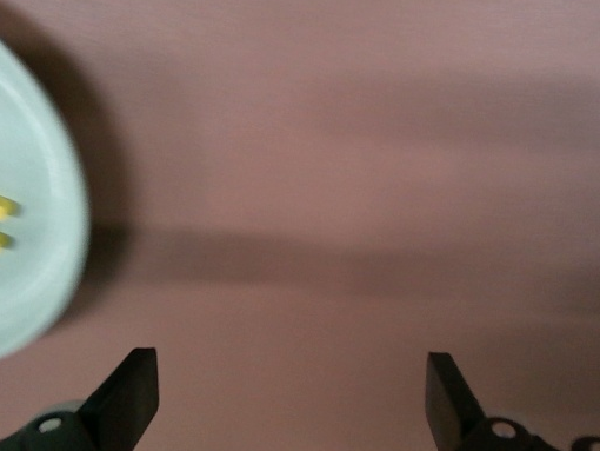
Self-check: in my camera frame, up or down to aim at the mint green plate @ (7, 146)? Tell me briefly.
Up, toward the mint green plate.

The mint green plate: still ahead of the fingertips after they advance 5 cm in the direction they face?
yes

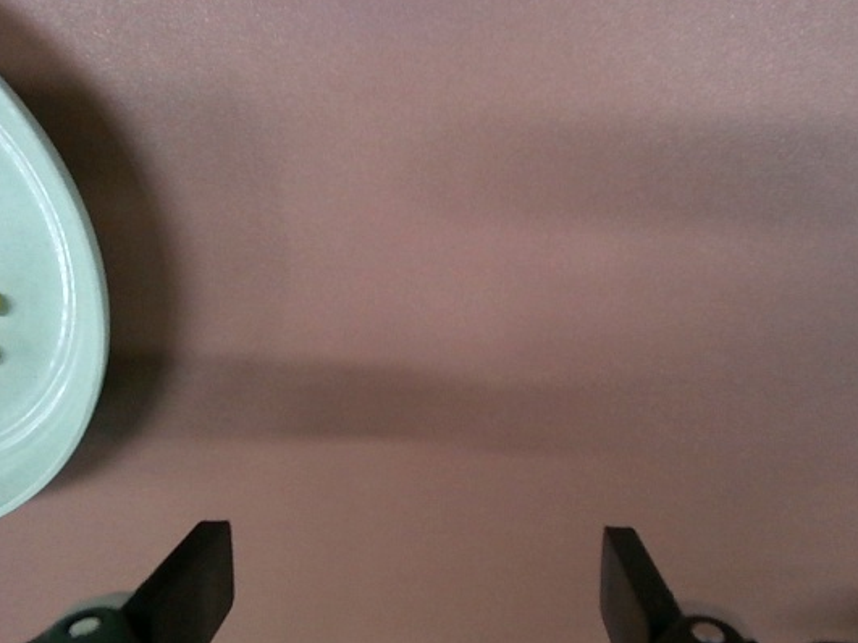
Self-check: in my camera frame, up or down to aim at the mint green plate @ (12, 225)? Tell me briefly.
Up, toward the mint green plate.

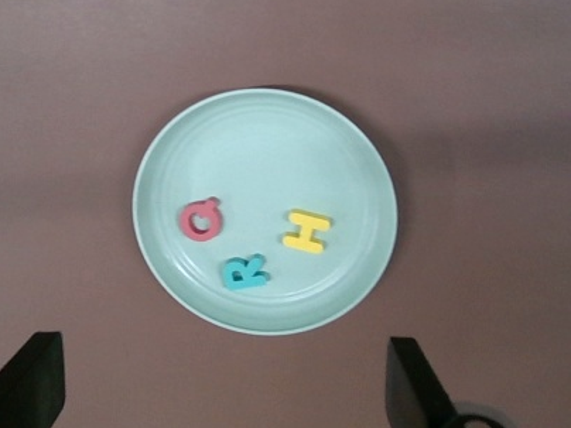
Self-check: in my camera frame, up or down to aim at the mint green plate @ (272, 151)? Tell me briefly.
Up, toward the mint green plate.

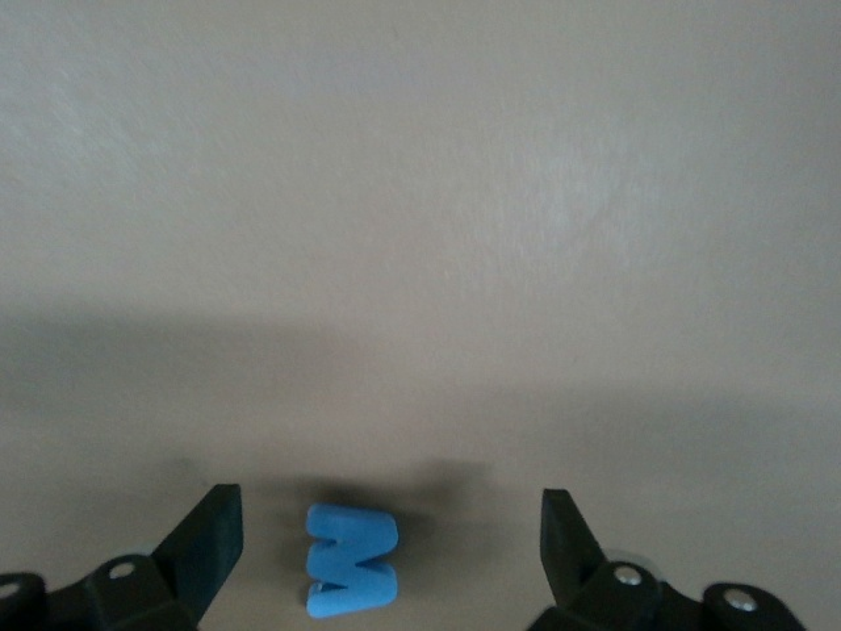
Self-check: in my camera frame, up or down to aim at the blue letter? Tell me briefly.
Down, toward the blue letter.

